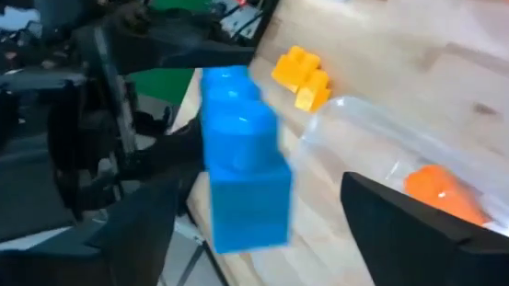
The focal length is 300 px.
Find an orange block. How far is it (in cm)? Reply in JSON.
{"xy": [433, 186], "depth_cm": 27.0}
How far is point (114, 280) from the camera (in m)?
0.060
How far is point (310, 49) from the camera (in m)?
0.464
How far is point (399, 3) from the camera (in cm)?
36.2
